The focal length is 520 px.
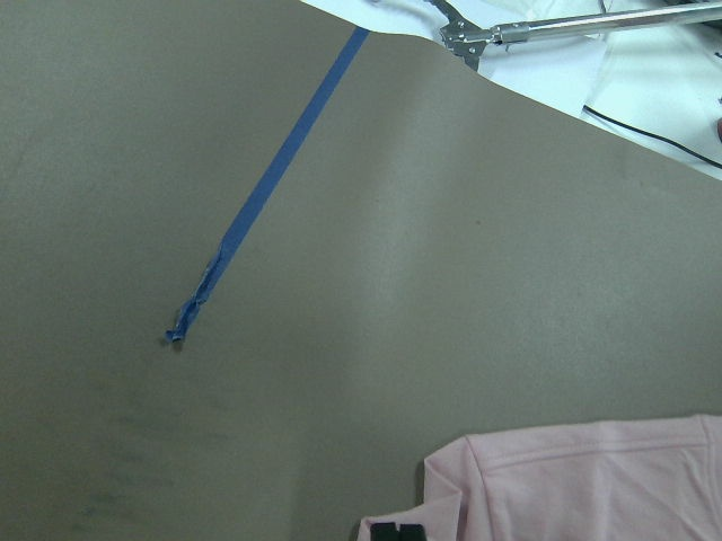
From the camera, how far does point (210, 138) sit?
309 millimetres

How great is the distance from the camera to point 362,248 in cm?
29.4

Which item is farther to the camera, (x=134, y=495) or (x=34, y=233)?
(x=34, y=233)

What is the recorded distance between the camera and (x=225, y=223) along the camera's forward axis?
28.6 cm

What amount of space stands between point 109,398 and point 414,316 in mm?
153

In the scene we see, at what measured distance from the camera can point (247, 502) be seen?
0.23m

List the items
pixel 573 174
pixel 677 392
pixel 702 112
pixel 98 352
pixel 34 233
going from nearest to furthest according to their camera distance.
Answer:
pixel 98 352 < pixel 34 233 < pixel 677 392 < pixel 573 174 < pixel 702 112

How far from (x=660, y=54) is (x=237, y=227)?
54.4cm

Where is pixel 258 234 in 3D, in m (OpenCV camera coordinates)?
(-0.056, -0.021, 0.287)

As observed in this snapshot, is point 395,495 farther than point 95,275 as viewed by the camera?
No

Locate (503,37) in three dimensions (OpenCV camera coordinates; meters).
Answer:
(0.138, -0.230, 0.511)

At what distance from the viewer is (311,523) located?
9.00 inches

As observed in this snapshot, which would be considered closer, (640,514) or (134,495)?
(134,495)

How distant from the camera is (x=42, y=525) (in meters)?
0.21

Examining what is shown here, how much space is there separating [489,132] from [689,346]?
17.8cm

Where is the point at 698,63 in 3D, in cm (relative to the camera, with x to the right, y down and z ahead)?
(37.9, -23.7, 58.7)

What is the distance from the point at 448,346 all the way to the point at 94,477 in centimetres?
17.5

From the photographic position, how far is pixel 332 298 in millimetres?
278

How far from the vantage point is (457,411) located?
0.26 m

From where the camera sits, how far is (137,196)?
28.5 centimetres

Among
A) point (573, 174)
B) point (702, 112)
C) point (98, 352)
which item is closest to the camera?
point (98, 352)

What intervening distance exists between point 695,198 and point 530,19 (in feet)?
0.95

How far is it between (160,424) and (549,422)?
0.19 m
